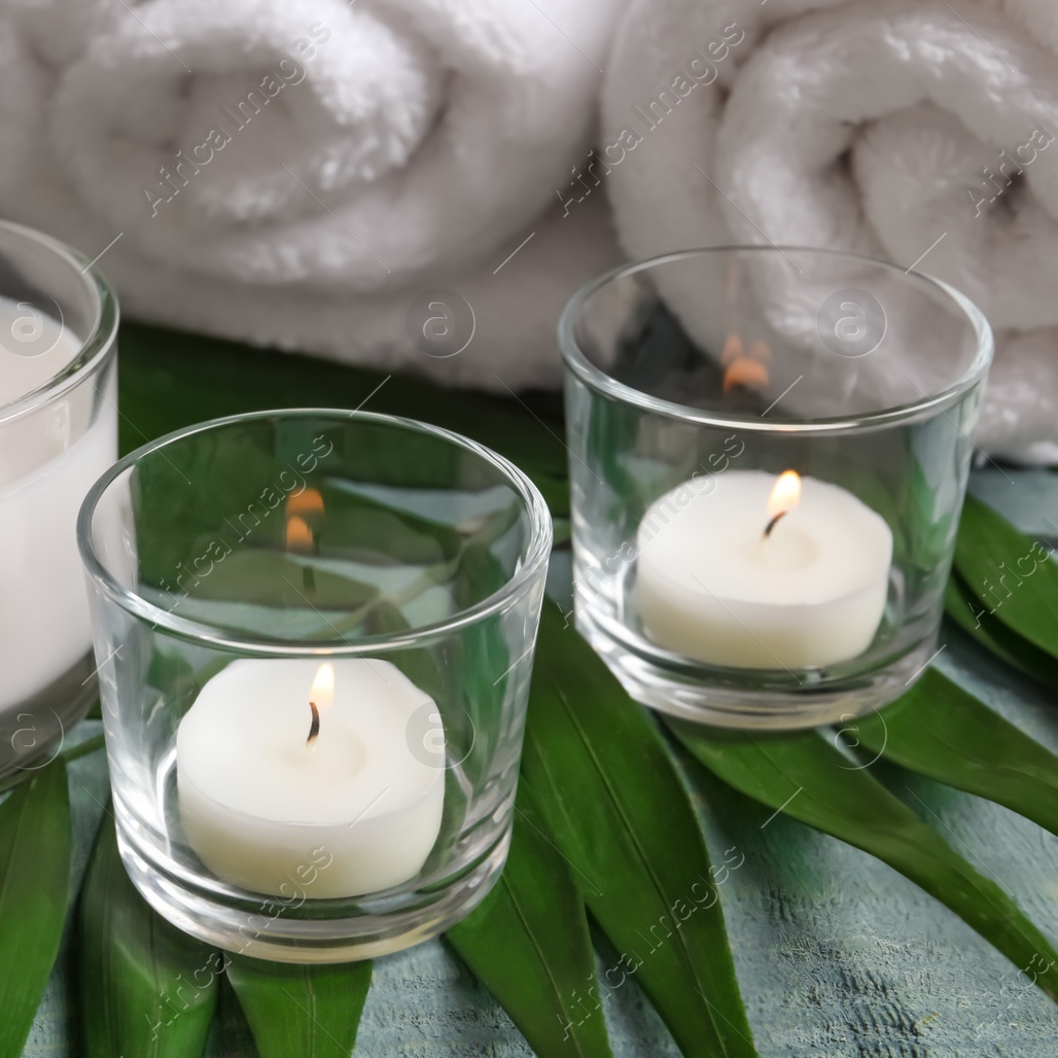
### Find the distance between the green palm leaf @ (538, 946) and the camera. Give it in cm. Tell me briefly.
33.4 centimetres.

